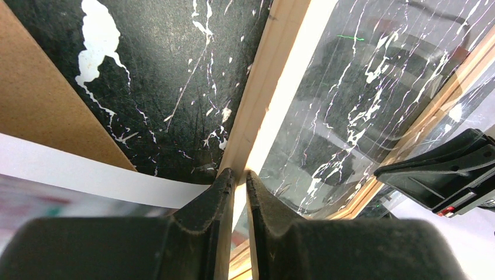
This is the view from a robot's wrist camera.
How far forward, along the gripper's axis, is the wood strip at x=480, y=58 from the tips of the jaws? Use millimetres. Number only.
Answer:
196
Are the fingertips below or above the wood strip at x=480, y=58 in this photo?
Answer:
below
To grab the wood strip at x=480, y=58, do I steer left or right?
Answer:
right
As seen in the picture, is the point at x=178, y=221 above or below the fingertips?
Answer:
below
